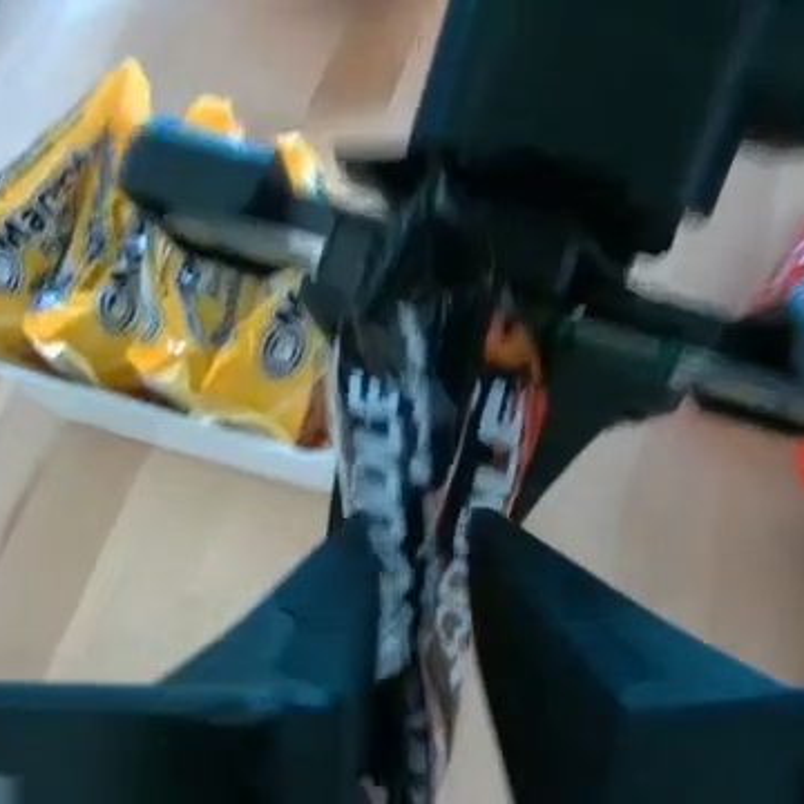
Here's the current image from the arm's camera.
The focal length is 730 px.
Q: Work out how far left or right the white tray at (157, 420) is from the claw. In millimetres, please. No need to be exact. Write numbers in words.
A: ninety-five millimetres to the left
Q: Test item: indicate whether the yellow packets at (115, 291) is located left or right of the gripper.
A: left
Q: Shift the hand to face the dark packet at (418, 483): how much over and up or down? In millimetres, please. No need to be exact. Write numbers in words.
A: zero millimetres to the left / nine millimetres up
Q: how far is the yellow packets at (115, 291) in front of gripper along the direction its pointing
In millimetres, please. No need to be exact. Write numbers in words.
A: one hundred ninety-one millimetres
